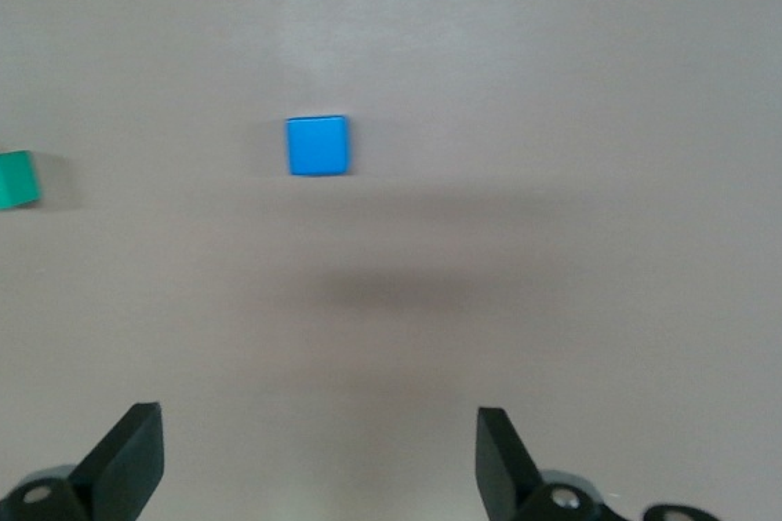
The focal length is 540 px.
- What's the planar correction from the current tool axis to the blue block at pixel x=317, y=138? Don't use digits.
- Left by two centimetres, then up by ten centimetres
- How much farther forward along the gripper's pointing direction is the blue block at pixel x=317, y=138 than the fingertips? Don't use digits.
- Thirty-one centimetres
